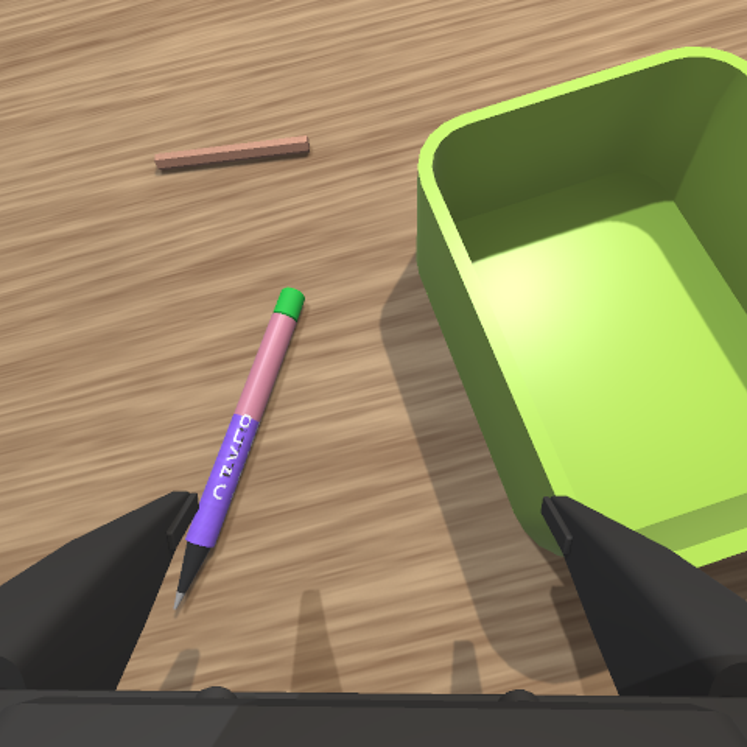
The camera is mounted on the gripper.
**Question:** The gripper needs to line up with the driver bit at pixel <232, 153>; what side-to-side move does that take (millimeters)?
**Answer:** left by 70 mm

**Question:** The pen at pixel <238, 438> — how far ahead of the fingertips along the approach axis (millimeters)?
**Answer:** 67 mm

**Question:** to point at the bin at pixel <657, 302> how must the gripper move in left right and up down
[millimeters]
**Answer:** right by 119 mm and up by 29 mm

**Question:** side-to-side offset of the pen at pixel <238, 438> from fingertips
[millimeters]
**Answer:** left by 52 mm

